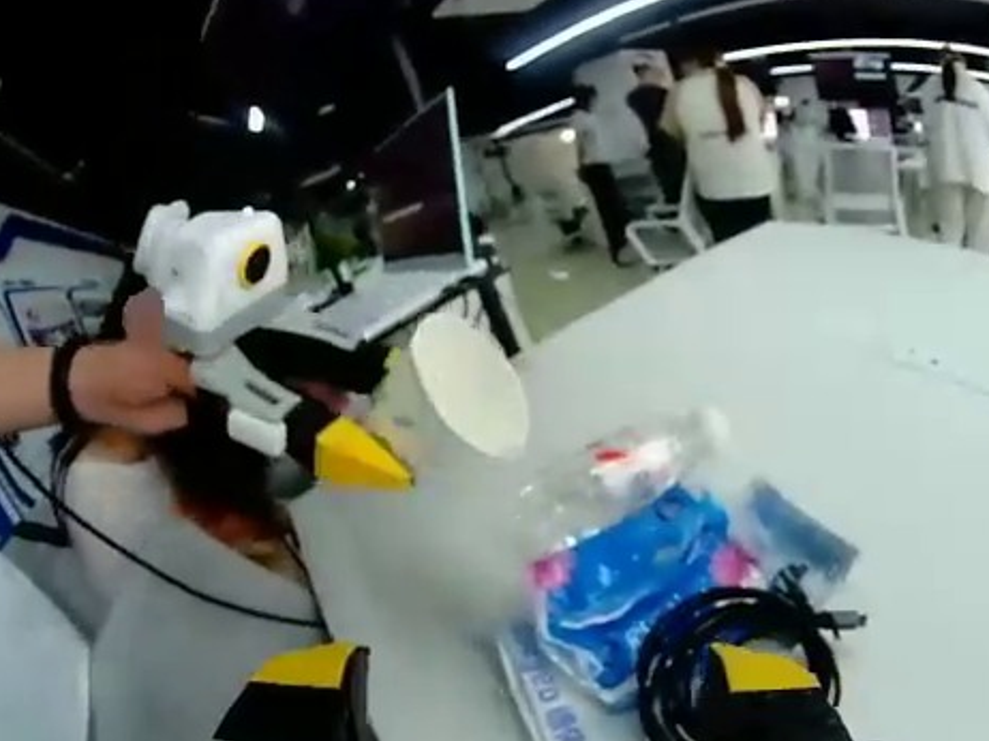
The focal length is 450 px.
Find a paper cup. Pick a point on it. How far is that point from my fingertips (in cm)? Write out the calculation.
Where the fingertips would meet: pixel (560, 618), depth ≈ 12.8 cm
Paper cup: pixel (448, 399), depth ≈ 18.8 cm
Ahead = object depth - fingertip depth = 18.8 - 12.8 = 6.0 cm
Right of the fingertips ≈ -4.2 cm
Down from the fingertips ≈ -7.0 cm
Straight-line distance = √(ahead² + right² + down²) = √(6.0² + (-4.2)² + (-7.0)²) = 10.1 cm
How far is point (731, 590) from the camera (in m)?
0.213
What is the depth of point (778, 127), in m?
2.585
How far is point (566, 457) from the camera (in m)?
0.416
